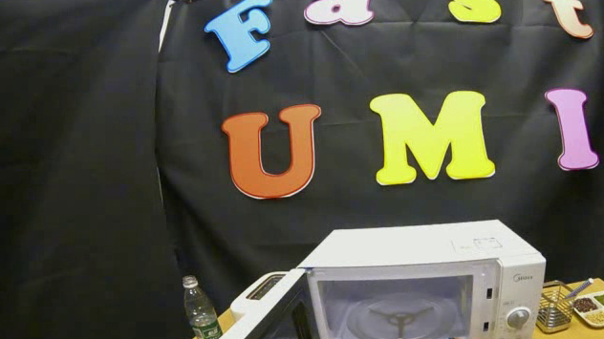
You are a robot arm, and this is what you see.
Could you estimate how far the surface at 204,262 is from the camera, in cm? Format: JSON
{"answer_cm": 94}
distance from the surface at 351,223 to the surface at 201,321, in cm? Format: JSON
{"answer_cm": 50}
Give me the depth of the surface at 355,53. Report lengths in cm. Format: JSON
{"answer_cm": 86}
